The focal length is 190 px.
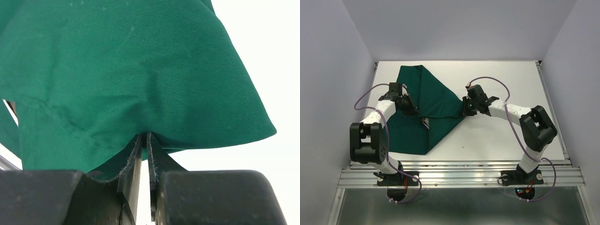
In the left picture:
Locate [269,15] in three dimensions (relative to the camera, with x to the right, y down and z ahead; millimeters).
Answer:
(81, -67, 125)

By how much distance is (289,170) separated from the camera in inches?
5.88

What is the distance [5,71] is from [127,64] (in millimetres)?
152

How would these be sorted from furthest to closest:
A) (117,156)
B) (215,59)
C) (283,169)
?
(283,169)
(215,59)
(117,156)

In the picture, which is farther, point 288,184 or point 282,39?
point 288,184

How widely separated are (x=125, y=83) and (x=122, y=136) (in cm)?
5.0

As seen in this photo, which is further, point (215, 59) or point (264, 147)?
point (264, 147)

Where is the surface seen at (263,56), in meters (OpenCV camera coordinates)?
(0.082, -0.042, 0.134)

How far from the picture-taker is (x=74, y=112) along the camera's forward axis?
0.183m

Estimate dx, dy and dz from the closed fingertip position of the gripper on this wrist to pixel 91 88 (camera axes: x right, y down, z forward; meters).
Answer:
(-0.046, -0.041, 0.012)

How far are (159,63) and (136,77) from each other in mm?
21

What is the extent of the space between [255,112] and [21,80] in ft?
0.734

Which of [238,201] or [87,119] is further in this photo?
[87,119]

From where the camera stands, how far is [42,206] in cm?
3.0

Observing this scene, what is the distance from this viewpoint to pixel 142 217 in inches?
9.77

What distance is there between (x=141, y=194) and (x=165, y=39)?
10.3 cm

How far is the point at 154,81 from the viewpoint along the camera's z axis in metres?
0.135

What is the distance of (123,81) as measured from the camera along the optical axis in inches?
5.68

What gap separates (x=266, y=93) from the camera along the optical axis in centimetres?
14.0

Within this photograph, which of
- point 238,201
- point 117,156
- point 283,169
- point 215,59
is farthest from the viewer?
point 283,169

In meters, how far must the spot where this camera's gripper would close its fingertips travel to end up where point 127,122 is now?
0.020

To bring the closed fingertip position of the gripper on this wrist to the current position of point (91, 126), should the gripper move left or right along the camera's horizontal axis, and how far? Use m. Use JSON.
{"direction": "left", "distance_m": 0.052}

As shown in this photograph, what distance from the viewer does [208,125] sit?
131 millimetres

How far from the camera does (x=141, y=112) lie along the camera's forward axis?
148 millimetres

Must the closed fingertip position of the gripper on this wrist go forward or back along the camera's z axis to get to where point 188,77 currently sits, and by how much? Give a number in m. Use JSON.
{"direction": "back", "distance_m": 0.024}

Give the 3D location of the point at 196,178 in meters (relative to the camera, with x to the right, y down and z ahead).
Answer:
(0.008, 0.012, 0.033)

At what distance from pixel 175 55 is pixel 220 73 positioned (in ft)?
0.103
